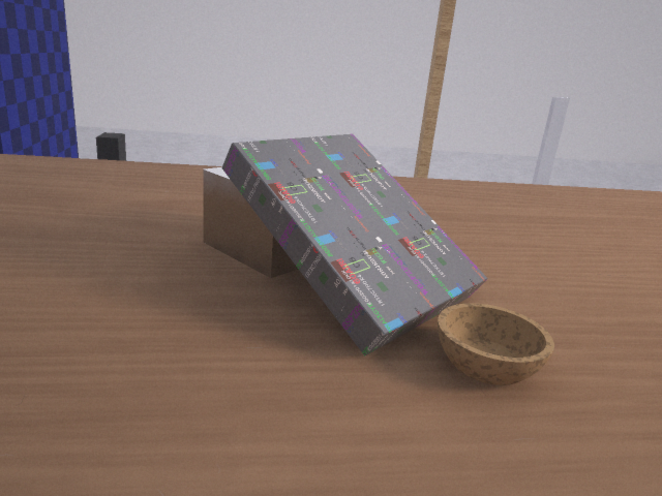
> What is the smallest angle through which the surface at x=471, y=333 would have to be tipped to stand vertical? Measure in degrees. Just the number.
34
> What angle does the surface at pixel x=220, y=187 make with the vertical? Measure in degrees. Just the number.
0
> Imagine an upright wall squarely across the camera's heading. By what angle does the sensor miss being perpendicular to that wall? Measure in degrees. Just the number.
69
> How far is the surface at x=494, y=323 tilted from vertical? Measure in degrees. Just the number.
22
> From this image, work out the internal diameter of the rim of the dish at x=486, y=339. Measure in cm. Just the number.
4.6
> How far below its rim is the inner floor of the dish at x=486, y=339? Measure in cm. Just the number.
1.6
